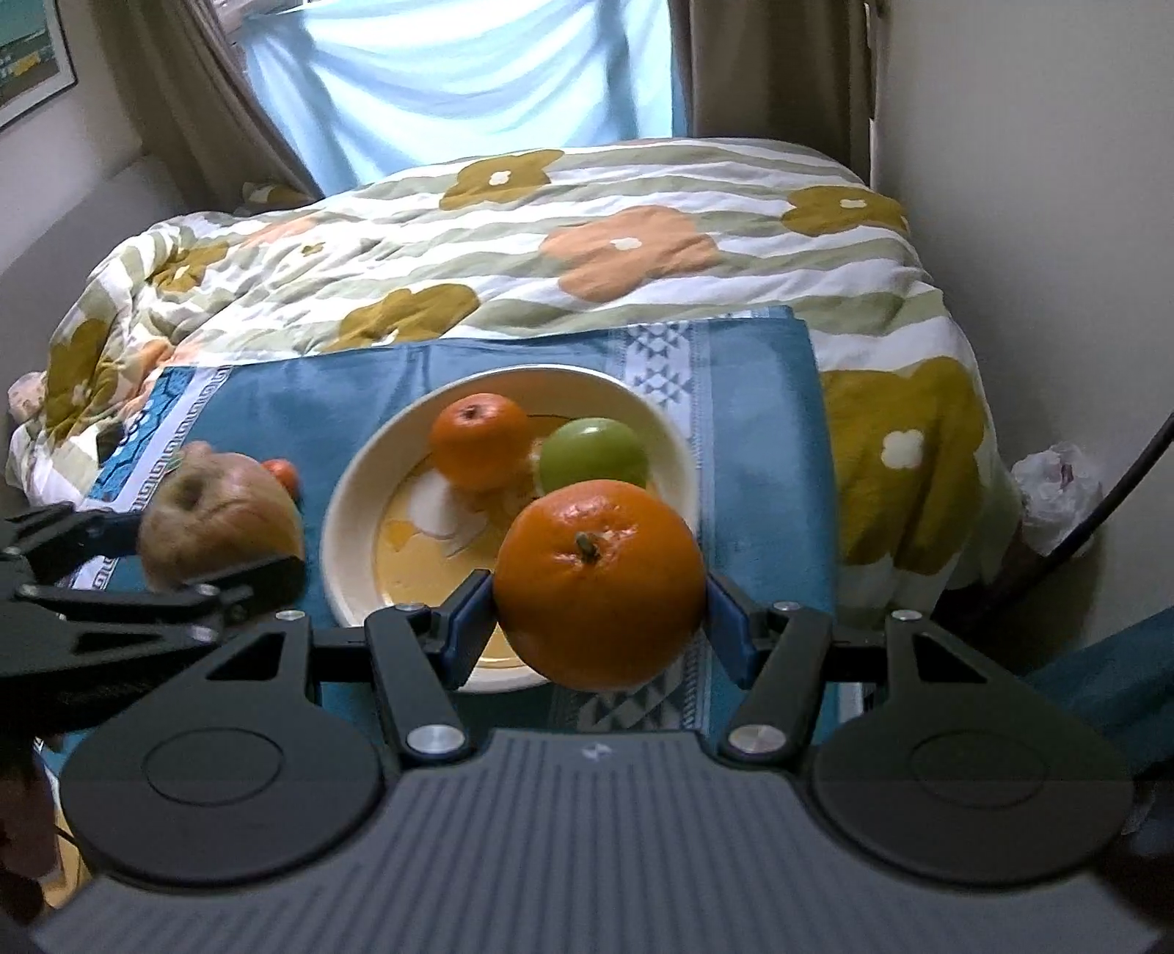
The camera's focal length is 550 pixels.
**Were the two exactly the same model, which would appear tinier in this gripper's view, the green apple or the large orange at (601, 571)?**
The green apple

**For which would a laser rangefinder at the camera measure a longer light flight time: the green apple or the large orange at (601, 571)?**
The green apple

